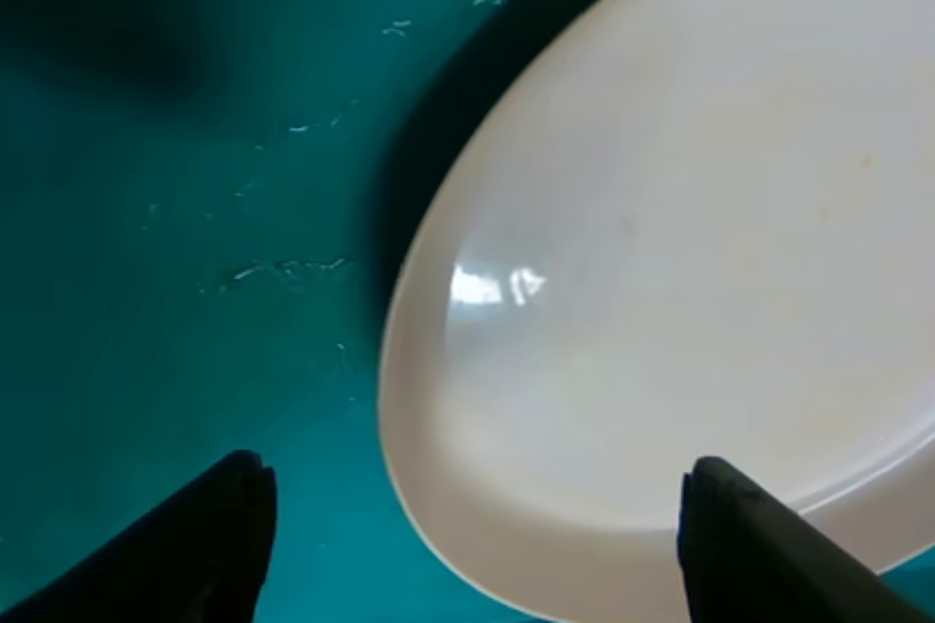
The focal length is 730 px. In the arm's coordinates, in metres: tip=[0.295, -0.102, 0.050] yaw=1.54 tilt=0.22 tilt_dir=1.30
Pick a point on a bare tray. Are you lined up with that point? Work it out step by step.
Bare tray: at (50, 275)
Where the gripper would land: (413, 273)
Gap right in the picture ≈ -0.065 m
Gap up in the picture ≈ 0.005 m
Picture right, in the arm's axes = (cos(yaw), sin(yaw)) = (cos(1.54), sin(1.54)) = (0.031, 1.000)
Picture up, in the arm's axes = (-sin(yaw), cos(yaw)) = (-1.000, 0.031)
Move = gap right · picture right + gap up · picture up = -0.065 · (0.031, 1.000) + 0.005 · (-1.000, 0.031) = (-0.007, -0.065) m
Target = tip + move = (0.295, -0.102) + (-0.007, -0.065) = (0.288, -0.167) m
Distance to move = √((-0.007)² + (-0.065)²) = 0.065 m
Lined up (within 0.02 m)? 0.065 ≥ 0.02, so no
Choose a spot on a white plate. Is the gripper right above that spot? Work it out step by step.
White plate: at (769, 210)
Where the gripper would land: (413, 273)
Gap right in the picture ≈ 0.076 m
Gap up in the picture ≈ 0.005 m
Picture right, in the arm's axes = (cos(yaw), sin(yaw)) = (cos(1.54), sin(1.54)) = (0.031, 1.000)
Picture up, in the arm's axes = (-sin(yaw), cos(yaw)) = (-1.000, 0.031)
Move = gap right · picture right + gap up · picture up = 0.076 · (0.031, 1.000) + 0.005 · (-1.000, 0.031) = (-0.003, 0.076) m
Target = tip + move = (0.295, -0.102) + (-0.003, 0.076) = (0.292, -0.026) m
Distance to move = √((-0.003)² + 0.076²) = 0.076 m
Lined up (within 0.02 m)? 0.076 ≥ 0.02, so no
